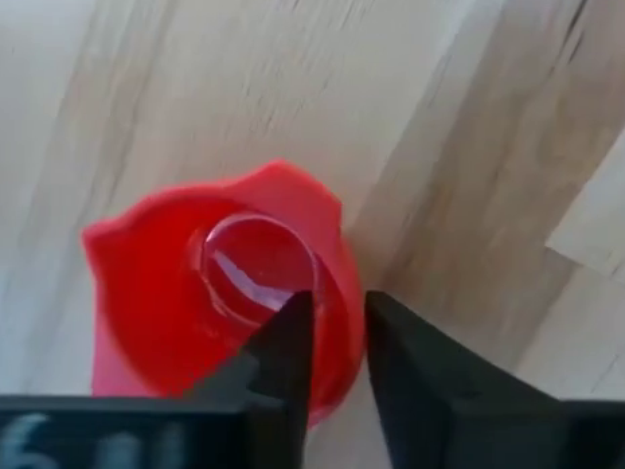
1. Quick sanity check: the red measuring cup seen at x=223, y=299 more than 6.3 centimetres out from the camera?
Yes.
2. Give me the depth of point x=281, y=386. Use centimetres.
6.1 centimetres.
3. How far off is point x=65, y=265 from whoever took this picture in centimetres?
13.1 centimetres.
